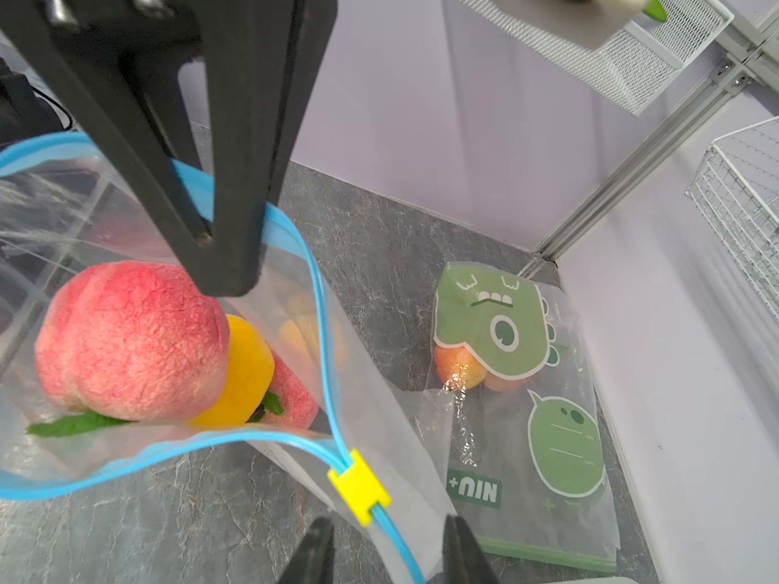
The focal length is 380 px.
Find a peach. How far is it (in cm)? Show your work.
Pixel: (461, 372)
Edge pixels: (436, 368), (485, 368)
Size in the image = 485 - 436 = 49 px
True size ≈ 5.6 cm
Depth = focal length · true size / size in the image = 380 · 5.6 / 49 = 43.4 cm
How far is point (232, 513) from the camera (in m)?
0.316
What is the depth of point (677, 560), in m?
0.479
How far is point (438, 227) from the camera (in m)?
0.657
